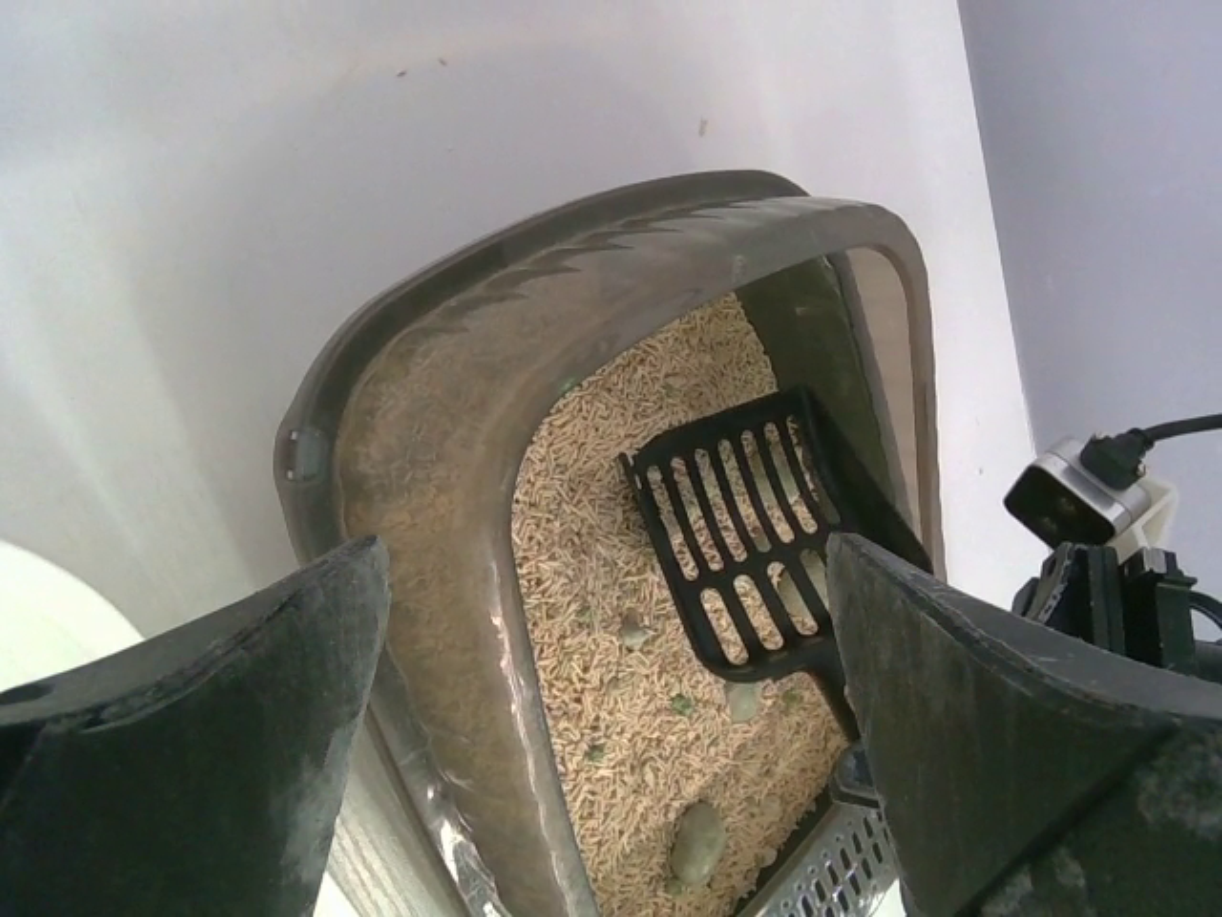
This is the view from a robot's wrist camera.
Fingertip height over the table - 14 centimetres
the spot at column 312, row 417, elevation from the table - 6 centimetres
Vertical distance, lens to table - 26 centimetres
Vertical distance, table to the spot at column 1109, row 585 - 17 centimetres
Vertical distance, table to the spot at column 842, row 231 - 11 centimetres
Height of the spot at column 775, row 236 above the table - 11 centimetres
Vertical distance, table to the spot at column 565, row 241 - 7 centimetres
